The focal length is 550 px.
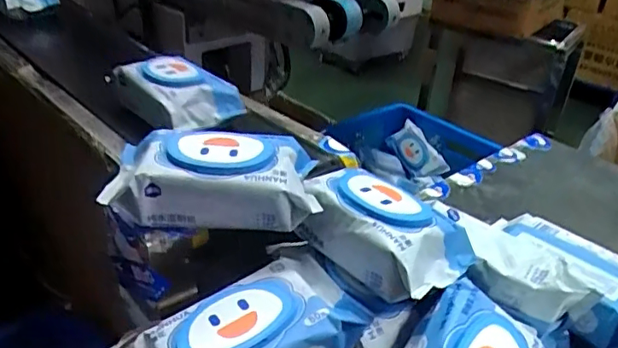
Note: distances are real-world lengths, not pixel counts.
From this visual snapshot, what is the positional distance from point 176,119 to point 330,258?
28.0cm

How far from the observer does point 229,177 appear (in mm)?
524

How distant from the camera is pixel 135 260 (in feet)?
2.00

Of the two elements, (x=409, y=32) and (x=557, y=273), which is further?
(x=409, y=32)

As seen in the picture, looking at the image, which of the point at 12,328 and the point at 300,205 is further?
the point at 12,328

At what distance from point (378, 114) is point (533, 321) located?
1082 mm

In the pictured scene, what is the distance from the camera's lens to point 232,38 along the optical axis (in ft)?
3.98

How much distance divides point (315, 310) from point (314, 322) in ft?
0.04

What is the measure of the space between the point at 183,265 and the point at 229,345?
0.15m

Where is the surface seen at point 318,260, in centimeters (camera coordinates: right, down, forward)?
(1.1, 9.3, 59.4)

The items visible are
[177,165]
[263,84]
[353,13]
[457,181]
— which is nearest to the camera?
[177,165]

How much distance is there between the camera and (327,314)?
0.49 metres

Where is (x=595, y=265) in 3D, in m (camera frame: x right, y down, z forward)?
(0.310, 0.099, 0.599)

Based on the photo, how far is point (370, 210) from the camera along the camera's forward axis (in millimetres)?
547

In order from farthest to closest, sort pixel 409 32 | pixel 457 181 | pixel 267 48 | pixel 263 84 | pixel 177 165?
pixel 409 32, pixel 263 84, pixel 267 48, pixel 457 181, pixel 177 165

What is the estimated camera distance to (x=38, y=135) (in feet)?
3.31

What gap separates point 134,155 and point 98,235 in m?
0.59

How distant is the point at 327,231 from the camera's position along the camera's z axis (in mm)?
556

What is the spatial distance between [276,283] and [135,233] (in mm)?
161

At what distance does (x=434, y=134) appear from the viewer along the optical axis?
1.68 m

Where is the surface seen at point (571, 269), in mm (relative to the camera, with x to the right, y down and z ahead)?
(268, 97, 564)

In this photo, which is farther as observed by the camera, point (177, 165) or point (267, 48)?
point (267, 48)

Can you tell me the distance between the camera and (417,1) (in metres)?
2.48
